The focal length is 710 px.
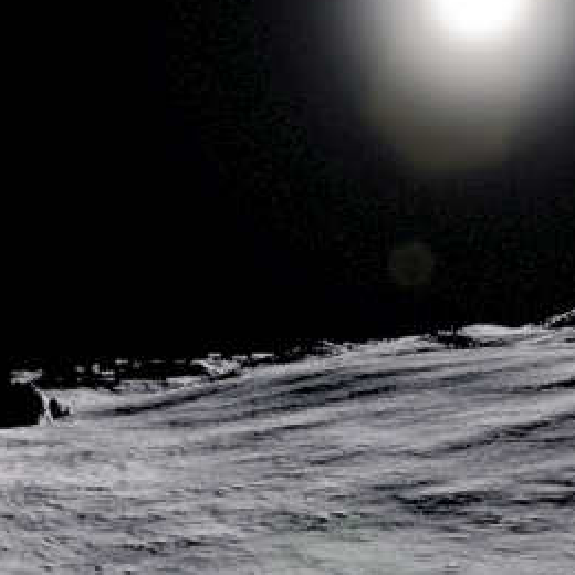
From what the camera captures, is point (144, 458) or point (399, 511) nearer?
point (399, 511)

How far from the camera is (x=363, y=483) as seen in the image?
37163 millimetres

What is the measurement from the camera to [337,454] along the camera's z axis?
1898 inches

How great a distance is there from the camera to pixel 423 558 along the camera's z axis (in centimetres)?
2412

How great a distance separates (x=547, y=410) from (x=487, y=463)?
15500 millimetres

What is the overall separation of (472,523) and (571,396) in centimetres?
3201

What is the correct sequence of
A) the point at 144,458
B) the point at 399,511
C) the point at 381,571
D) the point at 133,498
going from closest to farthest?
the point at 381,571
the point at 399,511
the point at 133,498
the point at 144,458

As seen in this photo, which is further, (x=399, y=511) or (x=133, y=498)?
(x=133, y=498)

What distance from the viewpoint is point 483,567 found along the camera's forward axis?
22.2 meters

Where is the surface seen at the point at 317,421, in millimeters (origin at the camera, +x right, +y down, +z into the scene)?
(3383, 13936, 70733)

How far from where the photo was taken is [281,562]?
26.2 m

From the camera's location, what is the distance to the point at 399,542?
26.3 meters

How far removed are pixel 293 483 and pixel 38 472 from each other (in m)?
25.0

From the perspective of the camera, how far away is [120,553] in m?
30.6

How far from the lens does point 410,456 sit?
140 feet

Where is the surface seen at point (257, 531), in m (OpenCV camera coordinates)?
(-1.14, 10.94, 30.89)

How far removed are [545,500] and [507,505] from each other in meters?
1.66

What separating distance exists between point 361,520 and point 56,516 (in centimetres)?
1765

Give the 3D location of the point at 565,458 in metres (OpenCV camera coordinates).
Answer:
(14.95, 9.38, 35.53)

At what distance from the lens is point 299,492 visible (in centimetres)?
3758

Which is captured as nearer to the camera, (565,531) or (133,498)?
(565,531)

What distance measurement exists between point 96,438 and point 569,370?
53.0 meters

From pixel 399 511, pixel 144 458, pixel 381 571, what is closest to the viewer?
pixel 381 571
